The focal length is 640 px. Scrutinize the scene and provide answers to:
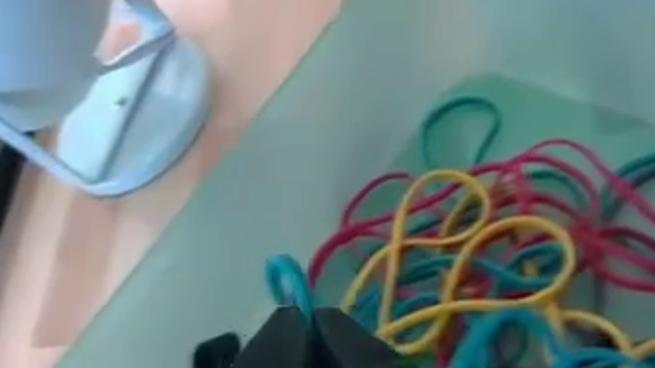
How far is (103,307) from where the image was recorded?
29.2 centimetres

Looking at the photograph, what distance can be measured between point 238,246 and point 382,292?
8.4 cm

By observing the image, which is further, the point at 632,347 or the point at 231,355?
the point at 231,355

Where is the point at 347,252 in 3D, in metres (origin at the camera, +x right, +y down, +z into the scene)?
(0.007, 0.027, 0.249)

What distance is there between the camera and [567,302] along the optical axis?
0.674 ft

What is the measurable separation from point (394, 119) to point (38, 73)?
0.507 feet

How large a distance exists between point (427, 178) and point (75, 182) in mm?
192

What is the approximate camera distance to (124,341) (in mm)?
276

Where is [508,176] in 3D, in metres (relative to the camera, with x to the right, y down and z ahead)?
(0.062, -0.002, 0.231)

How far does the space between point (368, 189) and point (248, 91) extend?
0.337 feet

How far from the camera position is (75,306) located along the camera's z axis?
301 millimetres

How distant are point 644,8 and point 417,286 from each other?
5.59 inches

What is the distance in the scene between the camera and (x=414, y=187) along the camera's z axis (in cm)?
23.7

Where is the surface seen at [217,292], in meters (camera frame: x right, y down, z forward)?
(-0.048, 0.047, 0.269)

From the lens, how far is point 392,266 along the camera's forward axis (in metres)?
0.218

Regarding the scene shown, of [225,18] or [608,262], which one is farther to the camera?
[225,18]

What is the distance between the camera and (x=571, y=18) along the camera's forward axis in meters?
0.272

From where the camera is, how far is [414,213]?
23.7 centimetres

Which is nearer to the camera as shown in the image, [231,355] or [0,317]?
[231,355]

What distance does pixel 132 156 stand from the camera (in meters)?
0.329

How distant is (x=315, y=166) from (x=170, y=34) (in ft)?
0.447

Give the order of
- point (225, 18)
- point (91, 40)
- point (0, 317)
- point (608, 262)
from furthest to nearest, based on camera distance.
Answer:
point (225, 18), point (0, 317), point (91, 40), point (608, 262)

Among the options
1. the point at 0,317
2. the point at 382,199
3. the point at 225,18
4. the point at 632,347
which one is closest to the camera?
the point at 632,347
